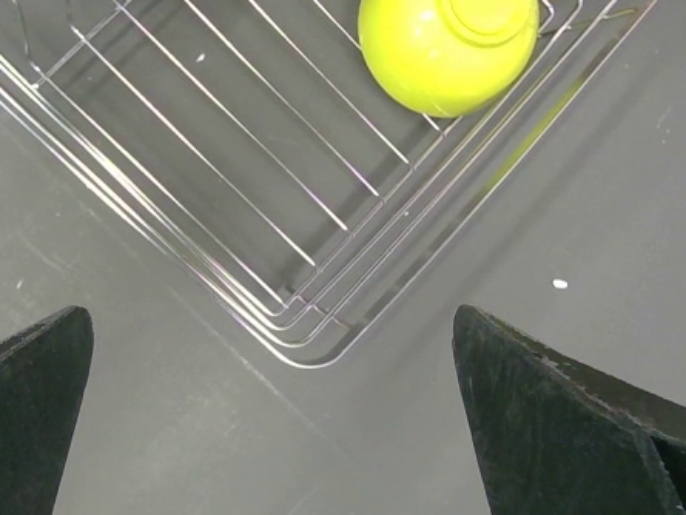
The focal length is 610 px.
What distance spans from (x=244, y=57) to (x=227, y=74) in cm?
1.6

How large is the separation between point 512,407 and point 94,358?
12.03 inches

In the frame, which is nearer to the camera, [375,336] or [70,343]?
[70,343]

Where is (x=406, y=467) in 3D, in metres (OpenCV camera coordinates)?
(0.042, 0.142, 0.416)

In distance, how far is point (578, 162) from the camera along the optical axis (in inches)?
17.66

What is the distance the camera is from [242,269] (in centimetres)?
38.3

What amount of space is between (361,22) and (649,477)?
1.126ft

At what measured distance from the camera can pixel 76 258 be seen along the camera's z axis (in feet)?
1.162

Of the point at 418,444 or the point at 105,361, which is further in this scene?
the point at 418,444

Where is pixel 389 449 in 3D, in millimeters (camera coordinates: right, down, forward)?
(30, 128, 412)

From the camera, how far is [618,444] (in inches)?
3.22

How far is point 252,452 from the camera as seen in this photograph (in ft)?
1.268

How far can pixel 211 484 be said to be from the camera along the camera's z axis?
38.0 cm

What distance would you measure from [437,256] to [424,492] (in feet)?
0.526

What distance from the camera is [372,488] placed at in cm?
41.0

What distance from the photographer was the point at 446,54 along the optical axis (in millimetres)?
341

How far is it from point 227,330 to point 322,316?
0.063 meters

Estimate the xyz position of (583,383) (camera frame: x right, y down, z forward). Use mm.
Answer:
(38, 20, 100)

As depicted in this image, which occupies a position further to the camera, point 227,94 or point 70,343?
point 227,94

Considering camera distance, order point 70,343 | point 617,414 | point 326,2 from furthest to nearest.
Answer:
1. point 326,2
2. point 70,343
3. point 617,414

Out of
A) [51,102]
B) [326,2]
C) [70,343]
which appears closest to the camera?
[70,343]

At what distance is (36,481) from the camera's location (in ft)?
0.366

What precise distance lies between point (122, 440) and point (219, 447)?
60mm
